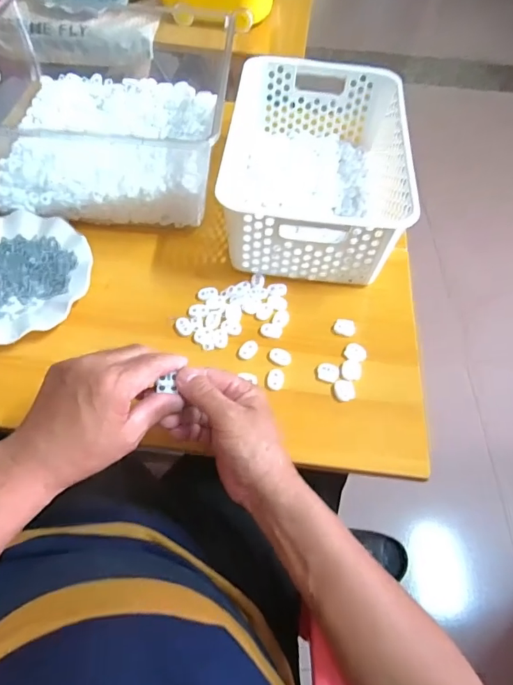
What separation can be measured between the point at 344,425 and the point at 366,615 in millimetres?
175

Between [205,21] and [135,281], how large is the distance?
24.76 inches

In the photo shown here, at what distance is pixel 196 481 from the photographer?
1.676ft

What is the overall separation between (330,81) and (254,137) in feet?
0.413

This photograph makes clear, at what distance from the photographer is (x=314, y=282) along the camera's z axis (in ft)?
1.825

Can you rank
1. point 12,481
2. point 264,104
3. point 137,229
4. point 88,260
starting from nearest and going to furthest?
point 12,481, point 88,260, point 137,229, point 264,104

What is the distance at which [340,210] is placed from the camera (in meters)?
0.604

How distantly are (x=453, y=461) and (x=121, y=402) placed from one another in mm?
1321

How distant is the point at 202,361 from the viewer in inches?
19.35

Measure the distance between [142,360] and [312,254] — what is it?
0.240 metres

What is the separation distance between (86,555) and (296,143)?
0.587 metres

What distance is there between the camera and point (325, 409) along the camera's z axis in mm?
476

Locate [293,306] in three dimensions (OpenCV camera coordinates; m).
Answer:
(0.042, -0.041, 0.533)

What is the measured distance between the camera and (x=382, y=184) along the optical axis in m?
0.623

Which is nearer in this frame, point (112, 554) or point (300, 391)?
point (112, 554)

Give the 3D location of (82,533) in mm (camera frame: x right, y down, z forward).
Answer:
(-153, 168, 411)

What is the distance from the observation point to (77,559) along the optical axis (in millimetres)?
405

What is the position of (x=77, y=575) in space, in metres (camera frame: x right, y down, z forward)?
(-0.153, 0.200, 0.401)

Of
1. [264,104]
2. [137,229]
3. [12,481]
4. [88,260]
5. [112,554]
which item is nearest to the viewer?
[12,481]

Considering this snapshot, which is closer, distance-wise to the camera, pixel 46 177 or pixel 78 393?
pixel 78 393

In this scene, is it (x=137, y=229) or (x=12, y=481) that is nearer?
(x=12, y=481)

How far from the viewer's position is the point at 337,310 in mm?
544

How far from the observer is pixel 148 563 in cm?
42.2
